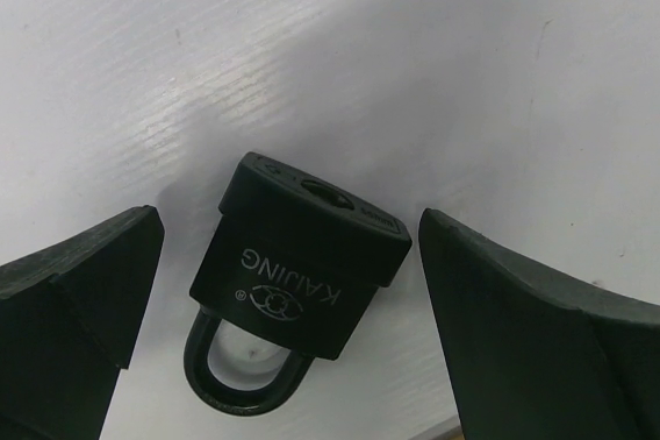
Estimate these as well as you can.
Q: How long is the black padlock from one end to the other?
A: 8.8 cm
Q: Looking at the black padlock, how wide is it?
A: 5.0 cm
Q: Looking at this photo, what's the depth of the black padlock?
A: 13.1 cm
